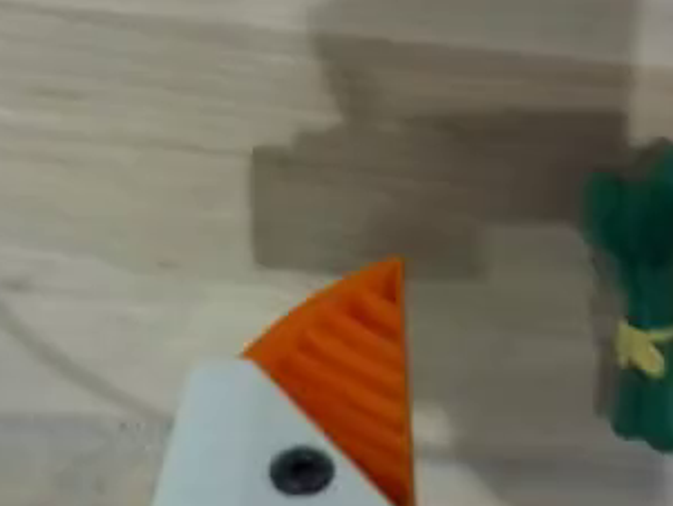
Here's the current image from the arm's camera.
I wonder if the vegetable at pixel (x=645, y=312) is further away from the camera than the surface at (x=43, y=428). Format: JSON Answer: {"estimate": false}
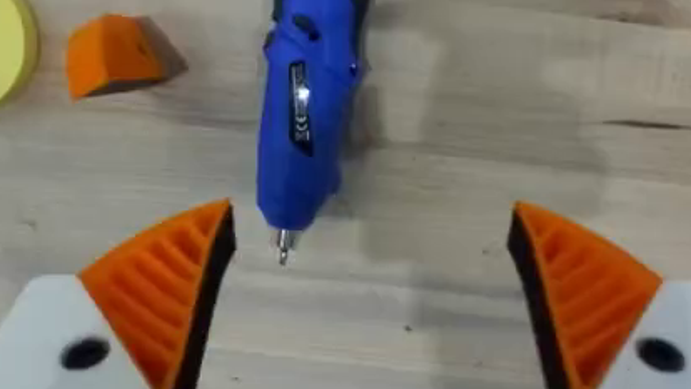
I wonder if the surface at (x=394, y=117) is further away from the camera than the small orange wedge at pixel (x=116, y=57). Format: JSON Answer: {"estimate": true}
